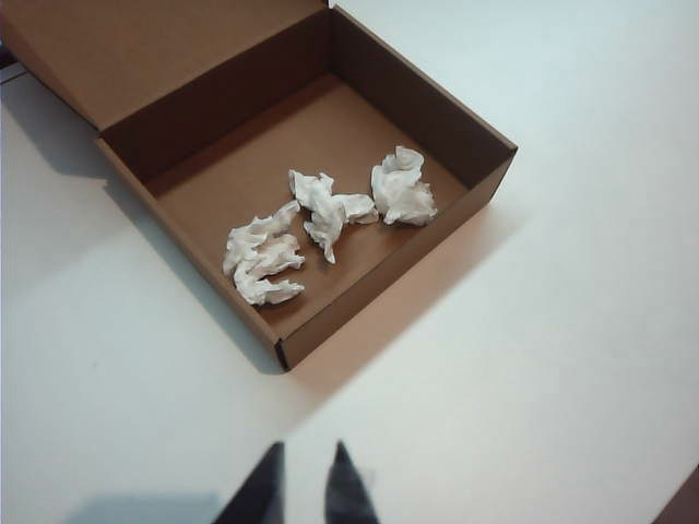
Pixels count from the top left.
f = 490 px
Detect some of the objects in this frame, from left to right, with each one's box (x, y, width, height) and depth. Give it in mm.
- brown cardboard box: [2, 0, 515, 369]; 361 mm
- crumpled white tissue: [223, 201, 82, 105]; 333 mm
- crumpled white tissue: [288, 169, 90, 95]; 327 mm
- crumpled white tissue: [371, 145, 67, 81]; 345 mm

